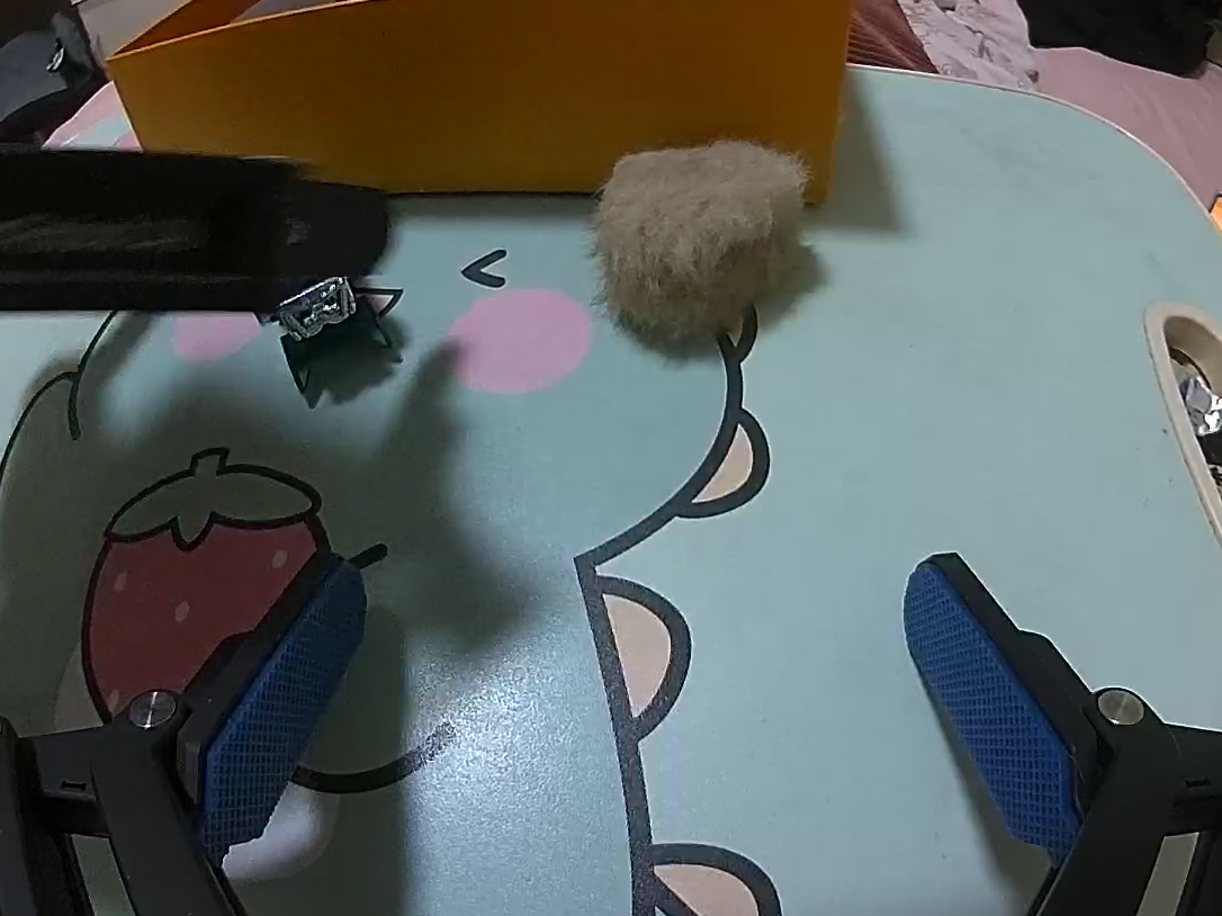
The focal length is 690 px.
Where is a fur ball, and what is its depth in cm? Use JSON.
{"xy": [693, 226], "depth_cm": 14.1}
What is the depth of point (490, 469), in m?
0.135
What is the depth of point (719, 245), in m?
0.143
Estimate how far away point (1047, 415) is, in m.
0.135
